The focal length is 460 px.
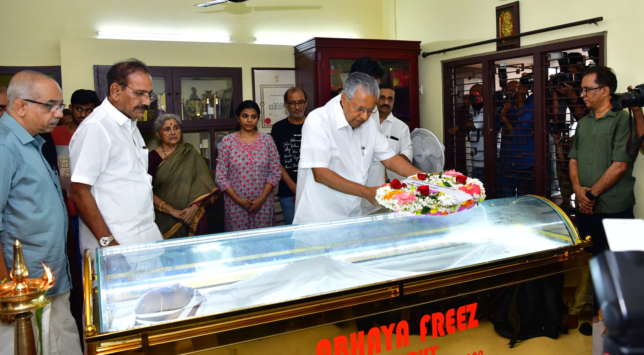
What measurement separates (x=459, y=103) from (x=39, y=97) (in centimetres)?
394

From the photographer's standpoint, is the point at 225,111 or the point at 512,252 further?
the point at 225,111

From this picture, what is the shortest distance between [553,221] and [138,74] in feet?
6.89

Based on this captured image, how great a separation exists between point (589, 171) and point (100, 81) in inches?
160

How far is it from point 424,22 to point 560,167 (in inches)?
88.4

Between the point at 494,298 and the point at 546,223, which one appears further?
the point at 546,223

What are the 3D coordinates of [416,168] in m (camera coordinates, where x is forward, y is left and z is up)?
(2.65, -0.54, 0.05)

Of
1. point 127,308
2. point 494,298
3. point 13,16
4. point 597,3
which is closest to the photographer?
point 127,308

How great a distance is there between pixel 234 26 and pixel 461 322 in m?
4.02

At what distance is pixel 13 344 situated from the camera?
1776 millimetres

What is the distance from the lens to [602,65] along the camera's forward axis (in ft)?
11.0

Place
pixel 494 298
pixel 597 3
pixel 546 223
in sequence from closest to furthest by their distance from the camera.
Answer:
1. pixel 494 298
2. pixel 546 223
3. pixel 597 3

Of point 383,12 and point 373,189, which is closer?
point 373,189

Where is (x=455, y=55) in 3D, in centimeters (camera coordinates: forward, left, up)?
(471, -137, 124)

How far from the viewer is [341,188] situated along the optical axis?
239 centimetres

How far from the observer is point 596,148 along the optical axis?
3.18m

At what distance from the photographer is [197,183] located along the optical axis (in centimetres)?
353

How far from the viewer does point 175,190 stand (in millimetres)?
3477

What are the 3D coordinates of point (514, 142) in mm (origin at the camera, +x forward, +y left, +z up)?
(4195, -1748, 321)

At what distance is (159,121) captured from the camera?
3611mm

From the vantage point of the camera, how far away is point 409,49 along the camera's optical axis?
5.01 meters

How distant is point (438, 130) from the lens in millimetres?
5051

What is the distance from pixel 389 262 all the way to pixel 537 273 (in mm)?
656
